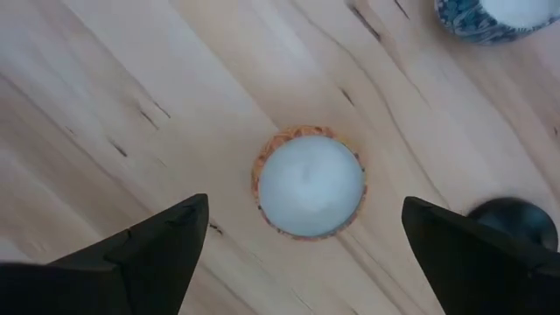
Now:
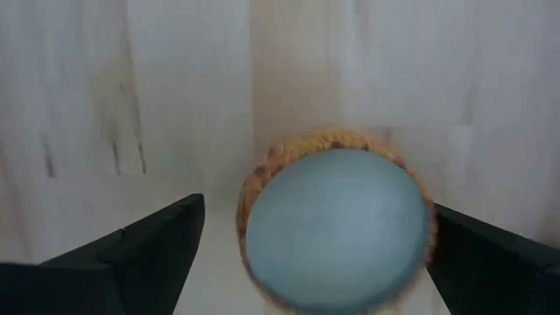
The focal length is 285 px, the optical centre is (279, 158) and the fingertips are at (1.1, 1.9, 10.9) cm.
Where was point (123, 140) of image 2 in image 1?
[145, 106]
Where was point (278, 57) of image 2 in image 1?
out of view
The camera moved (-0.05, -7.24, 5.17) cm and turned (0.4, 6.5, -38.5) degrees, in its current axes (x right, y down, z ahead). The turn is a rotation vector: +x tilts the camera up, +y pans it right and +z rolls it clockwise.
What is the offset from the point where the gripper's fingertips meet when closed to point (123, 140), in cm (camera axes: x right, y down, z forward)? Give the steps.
Same point in image 1: (145, 106)
Lens distortion: small
Without the rotation = (145, 106) rotated by (-0.4, -6.5, 38.5) degrees = (172, 19)
Parallax in y = 19 - 140 = -121 px
Pixels from centre = 19 - 158 = -139 px
Depth = (focal length × move down - pixels from centre × move ahead) / parallax = (285 × (-7.24) - (-139) × 5.17) / (-121) = (-2063.4 - (-718.63)) / (-121) = -1344.77 / (-121) = 11.1 cm
Right of the camera = (x - centre x) × depth / focal length = (123 - 279) × 11.1 / 285 = -6.1 cm
Down from the camera = (y - centre y) × depth / focal length = (140 - 158) × 11.1 / 285 = -0.7 cm
Offset = (right, down, depth) - fingertips = (-6.1, -0.7, 11.1) - (1.1, 1.9, 10.9) = (-7.2, -2.6, 0.2) cm
Between the fingers? no
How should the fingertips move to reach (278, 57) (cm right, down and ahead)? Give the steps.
Same point in image 1: out of view, so can't triangulate
Depth ≈ 10.6 cm
Right of the camera = (x - centre x) × depth / focal length = (278 - 279) × 10.6 / 285 = 0.0 cm
Down from the camera = (y - centre y) × depth / focal length = (57 - 158) × 10.6 / 285 = -3.8 cm
Offset = (right, down, depth) - fingertips = (0.0, -3.8, 10.6) - (1.1, 1.9, 10.9) = (-1.1, -5.7, -0.3) cm
Between the fingers? no
